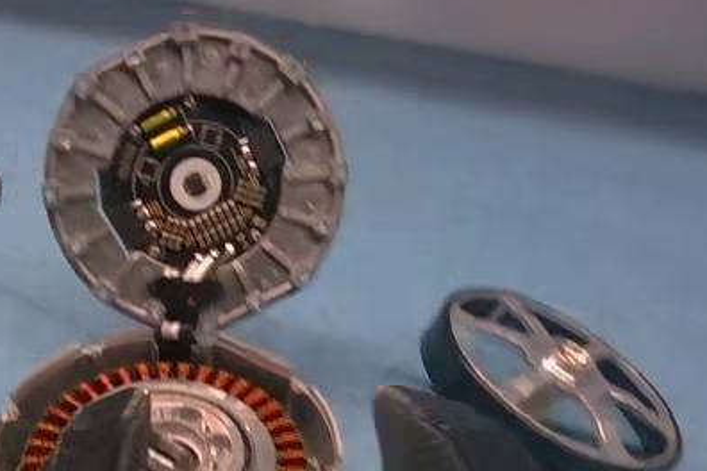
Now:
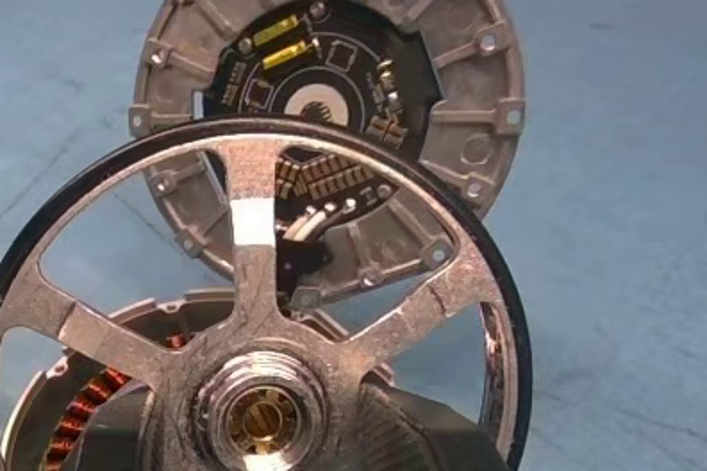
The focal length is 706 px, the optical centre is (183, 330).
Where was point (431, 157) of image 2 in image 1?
[286, 207]
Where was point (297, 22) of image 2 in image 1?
[174, 112]
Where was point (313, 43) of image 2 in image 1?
[188, 128]
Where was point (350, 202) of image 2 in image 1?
[229, 246]
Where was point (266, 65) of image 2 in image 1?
[154, 145]
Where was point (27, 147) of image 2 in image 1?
out of view
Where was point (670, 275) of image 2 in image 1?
[436, 293]
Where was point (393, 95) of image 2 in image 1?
[252, 163]
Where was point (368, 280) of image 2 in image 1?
[255, 305]
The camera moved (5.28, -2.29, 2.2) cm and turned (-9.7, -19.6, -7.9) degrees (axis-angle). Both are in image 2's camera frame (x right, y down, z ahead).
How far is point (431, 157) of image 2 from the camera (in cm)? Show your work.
Same point in image 1: (286, 207)
Lens distortion: small
Without the rotation = (286, 207) rotated by (9.7, 19.6, 7.9) degrees = (598, 91)
Parallax in x = 598 - 431 = 167 px
Pixels from centre = 598 - 183 = 415 px
Depth = (focal length * move right - pixels from centre * move ahead) / parallax = (706 * 5.28 - 415 * 2.2) / 167 = (3727.68 - 913) / 167 = 2814.68 / 167 = 16.9 cm
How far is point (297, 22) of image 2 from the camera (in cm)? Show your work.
Same point in image 1: (174, 112)
Lens distortion: small
Without the rotation = (174, 112) rotated by (9.7, 19.6, 7.9) degrees = (478, -29)
Parallax in x = 478 - 297 = 181 px
Pixels from centre = 478 - 183 = 295 px
Depth = (focal length * move right - pixels from centre * move ahead) / parallax = (706 * 5.28 - 295 * 2.2) / 181 = (3727.68 - 649) / 181 = 3078.68 / 181 = 17.0 cm
